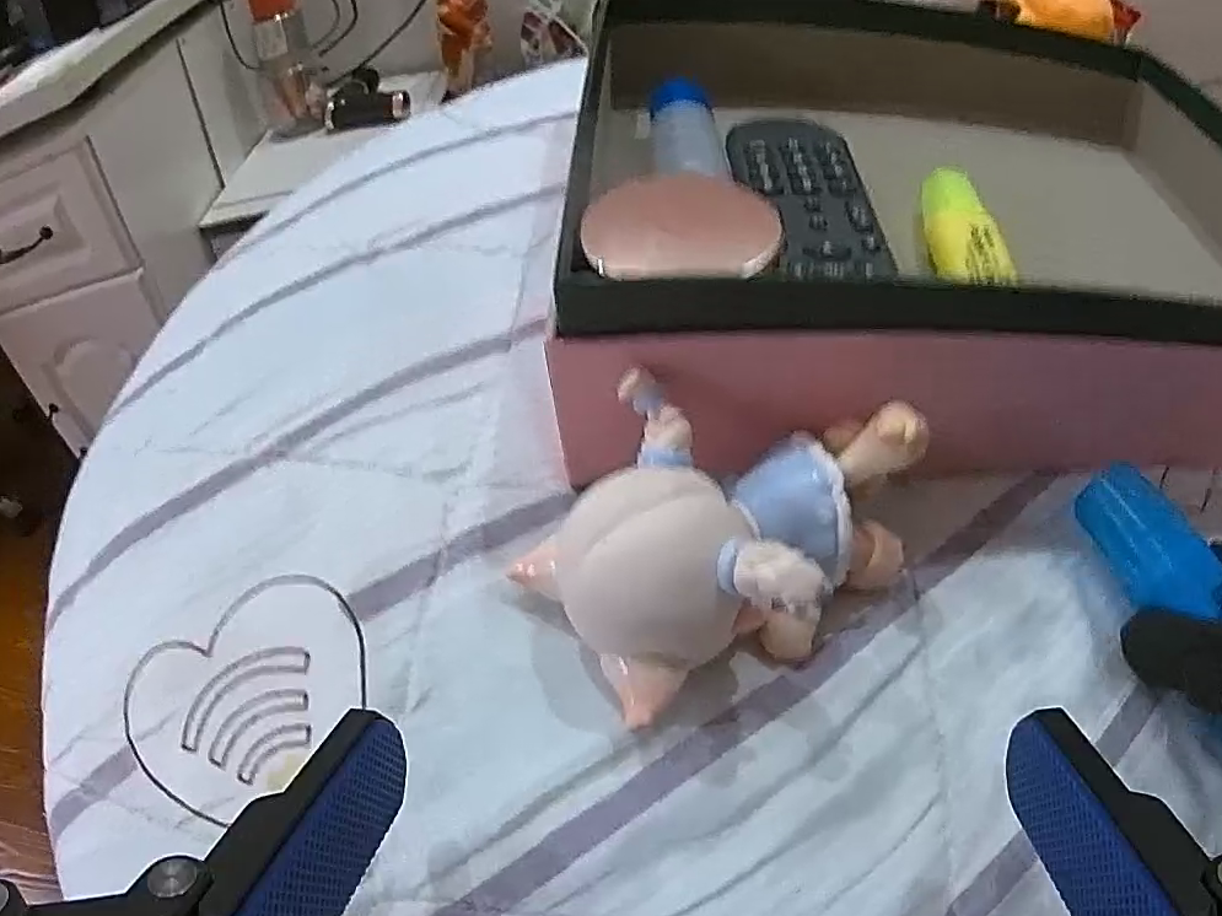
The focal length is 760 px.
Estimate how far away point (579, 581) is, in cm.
13.5
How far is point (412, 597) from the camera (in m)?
0.155
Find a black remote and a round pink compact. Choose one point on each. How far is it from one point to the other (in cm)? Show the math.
Black remote: at (795, 166), depth ≈ 23.6 cm
Round pink compact: at (652, 227), depth ≈ 15.6 cm
Offset across the image ≈ 6.8 cm
Depth offset = 23.6 - 15.6 = 8.0 cm
Straight-line distance = sqrt(offset across the image^2 + depth offset^2) = sqrt(6.8^2 + 8.0^2) = 10.5 cm
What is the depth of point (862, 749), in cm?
14.0
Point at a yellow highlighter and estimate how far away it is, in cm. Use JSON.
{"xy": [959, 233], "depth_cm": 22.2}
